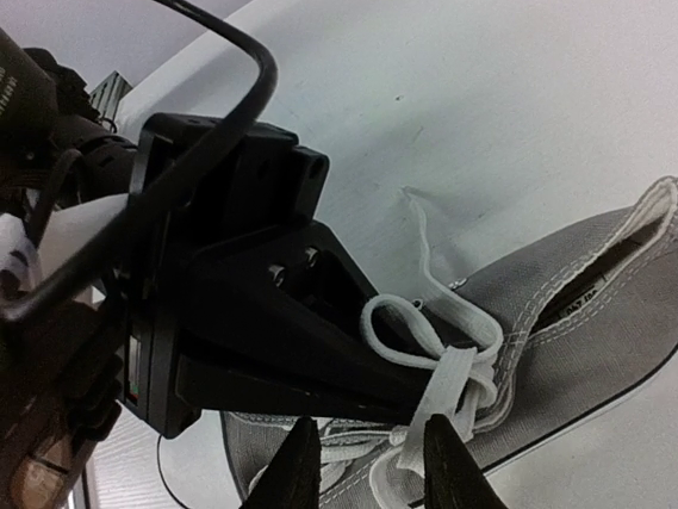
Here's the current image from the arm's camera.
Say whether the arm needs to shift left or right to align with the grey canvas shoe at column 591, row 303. Right.
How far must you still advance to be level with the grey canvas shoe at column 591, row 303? 0.039 meters.
